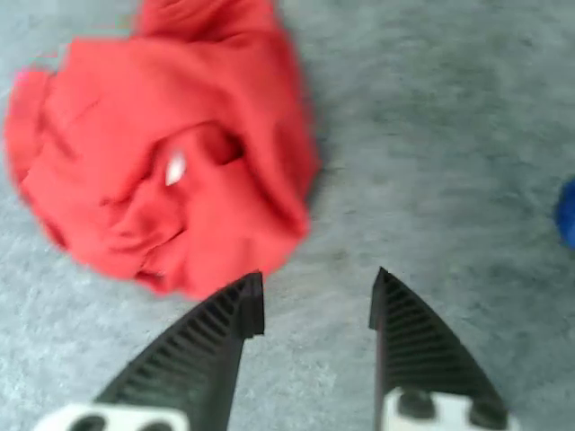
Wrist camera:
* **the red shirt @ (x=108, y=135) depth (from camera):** 18.3cm
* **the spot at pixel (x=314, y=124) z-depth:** 22.3cm
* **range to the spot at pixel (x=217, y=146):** 16.7cm
